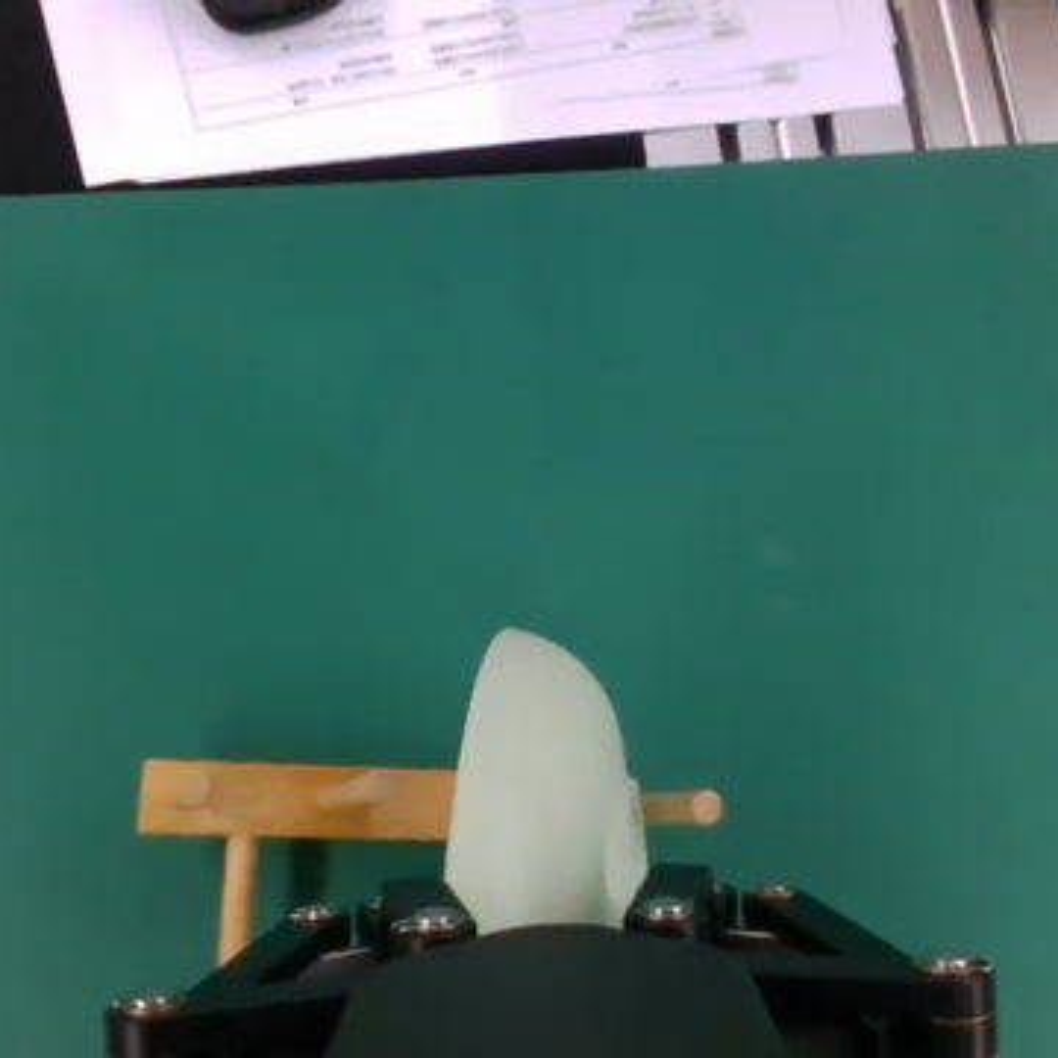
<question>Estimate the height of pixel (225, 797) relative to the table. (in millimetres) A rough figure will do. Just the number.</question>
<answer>58</answer>
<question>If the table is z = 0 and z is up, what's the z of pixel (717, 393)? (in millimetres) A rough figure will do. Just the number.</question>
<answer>0</answer>
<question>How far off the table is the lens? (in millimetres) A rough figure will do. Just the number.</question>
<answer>445</answer>
